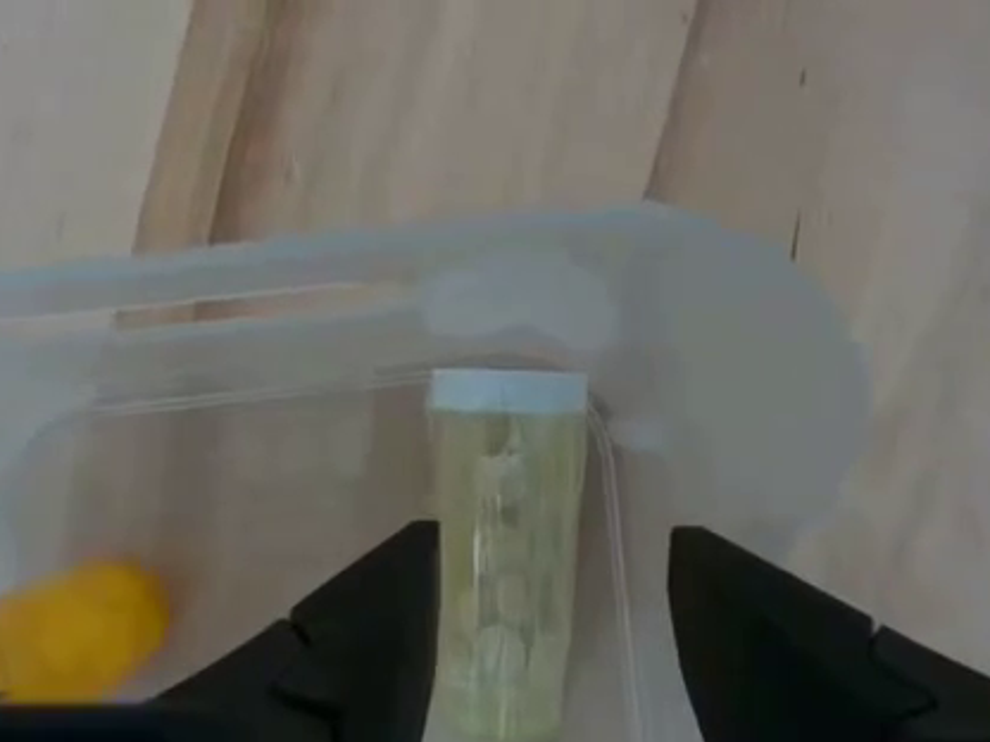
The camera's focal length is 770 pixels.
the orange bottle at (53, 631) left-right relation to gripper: Left.
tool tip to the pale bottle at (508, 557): 2 cm.
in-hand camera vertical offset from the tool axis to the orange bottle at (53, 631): Down 1 cm.
